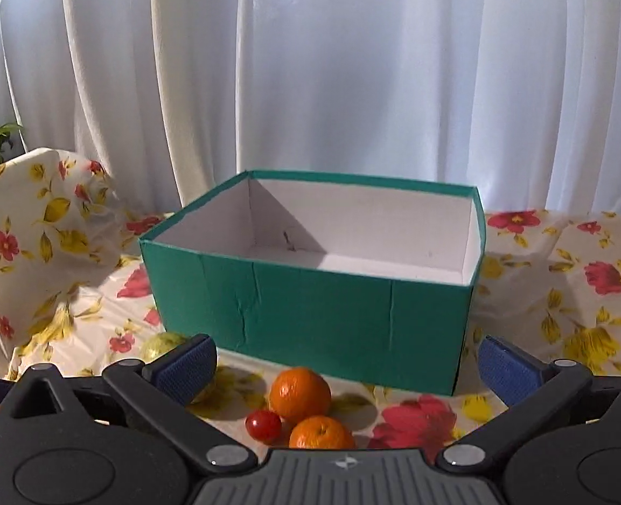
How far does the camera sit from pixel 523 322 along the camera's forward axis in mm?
366

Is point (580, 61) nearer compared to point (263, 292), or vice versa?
point (263, 292)

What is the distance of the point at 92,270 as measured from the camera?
20.26 inches

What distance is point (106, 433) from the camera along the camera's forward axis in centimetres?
5.9

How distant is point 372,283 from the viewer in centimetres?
26.9

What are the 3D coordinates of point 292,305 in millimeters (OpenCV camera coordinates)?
(-14, 40, 304)

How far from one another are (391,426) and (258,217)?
33.5 centimetres

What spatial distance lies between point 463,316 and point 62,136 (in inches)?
31.29

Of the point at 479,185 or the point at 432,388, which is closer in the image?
the point at 432,388

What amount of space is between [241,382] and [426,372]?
156 mm

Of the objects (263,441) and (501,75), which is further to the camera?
(501,75)

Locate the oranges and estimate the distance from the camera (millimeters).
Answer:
(300,394), 272 millimeters

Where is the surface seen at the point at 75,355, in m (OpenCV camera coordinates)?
(-0.253, 0.110, 0.366)

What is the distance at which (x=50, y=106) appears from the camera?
0.646 m

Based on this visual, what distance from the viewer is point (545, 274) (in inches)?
17.07

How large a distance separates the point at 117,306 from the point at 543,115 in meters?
0.623

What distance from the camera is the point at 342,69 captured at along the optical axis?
525 millimetres

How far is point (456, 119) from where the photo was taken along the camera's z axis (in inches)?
21.11
